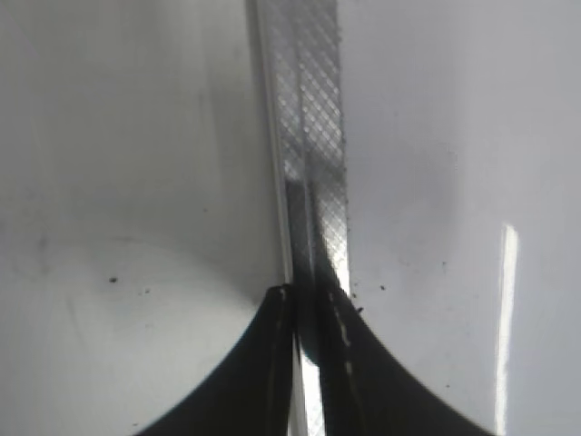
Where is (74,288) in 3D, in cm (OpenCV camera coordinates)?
(-5.4, 2.1, 11.3)

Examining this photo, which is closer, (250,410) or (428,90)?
(250,410)

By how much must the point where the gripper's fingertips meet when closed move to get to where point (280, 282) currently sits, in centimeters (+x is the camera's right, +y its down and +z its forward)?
(-0.6, -1.4, 0.2)

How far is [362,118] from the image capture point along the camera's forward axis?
10.9 centimetres

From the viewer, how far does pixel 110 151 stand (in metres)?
0.11

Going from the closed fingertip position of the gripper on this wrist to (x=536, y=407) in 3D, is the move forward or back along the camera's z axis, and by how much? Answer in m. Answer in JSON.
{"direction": "forward", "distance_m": 0.033}

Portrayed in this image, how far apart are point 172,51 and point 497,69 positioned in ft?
0.26

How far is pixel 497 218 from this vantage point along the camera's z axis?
125 millimetres

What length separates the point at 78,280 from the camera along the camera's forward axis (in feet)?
0.37

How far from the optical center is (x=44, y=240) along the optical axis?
0.354 feet

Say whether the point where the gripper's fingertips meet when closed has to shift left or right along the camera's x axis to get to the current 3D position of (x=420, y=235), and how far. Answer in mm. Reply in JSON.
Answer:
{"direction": "right", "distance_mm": 33}

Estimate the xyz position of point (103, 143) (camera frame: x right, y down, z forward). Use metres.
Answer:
(-0.044, -0.014, 0.105)

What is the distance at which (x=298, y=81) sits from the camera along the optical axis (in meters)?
0.10

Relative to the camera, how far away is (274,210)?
113 millimetres

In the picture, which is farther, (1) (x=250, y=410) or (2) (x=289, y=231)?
(2) (x=289, y=231)

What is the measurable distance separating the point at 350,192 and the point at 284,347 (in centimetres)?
4.3

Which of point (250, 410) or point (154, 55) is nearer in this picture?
point (250, 410)

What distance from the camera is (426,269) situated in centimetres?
12.6

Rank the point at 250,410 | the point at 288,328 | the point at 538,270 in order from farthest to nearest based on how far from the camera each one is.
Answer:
1. the point at 538,270
2. the point at 288,328
3. the point at 250,410

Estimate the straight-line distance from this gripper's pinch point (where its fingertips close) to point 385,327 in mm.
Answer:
27

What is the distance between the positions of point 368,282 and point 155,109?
0.235ft

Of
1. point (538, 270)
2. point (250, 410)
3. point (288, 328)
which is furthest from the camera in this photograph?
point (538, 270)

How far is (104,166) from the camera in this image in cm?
10.6

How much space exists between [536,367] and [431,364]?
0.122 ft

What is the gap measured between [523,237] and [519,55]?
50 millimetres

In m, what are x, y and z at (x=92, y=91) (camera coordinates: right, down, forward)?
(-0.045, -0.025, 0.102)

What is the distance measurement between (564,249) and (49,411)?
0.501 feet
